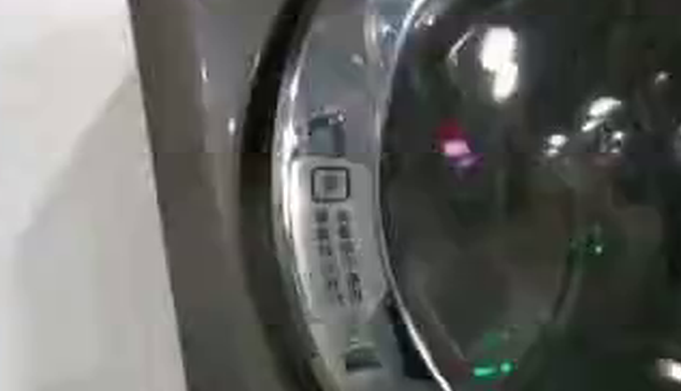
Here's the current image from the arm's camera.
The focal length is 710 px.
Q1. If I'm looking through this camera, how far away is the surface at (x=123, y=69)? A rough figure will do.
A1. 46 inches

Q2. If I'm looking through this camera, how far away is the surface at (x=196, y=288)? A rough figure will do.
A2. 19 inches

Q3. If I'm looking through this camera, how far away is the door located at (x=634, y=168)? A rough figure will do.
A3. 21 inches

